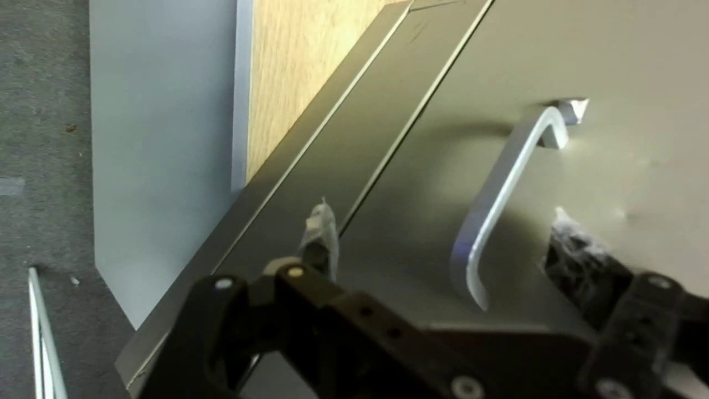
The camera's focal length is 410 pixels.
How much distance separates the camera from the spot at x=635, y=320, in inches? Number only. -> 3.5
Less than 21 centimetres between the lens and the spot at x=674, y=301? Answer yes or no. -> Yes.
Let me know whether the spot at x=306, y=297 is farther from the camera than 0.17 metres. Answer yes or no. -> No.
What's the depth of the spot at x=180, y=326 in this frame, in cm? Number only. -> 9.2
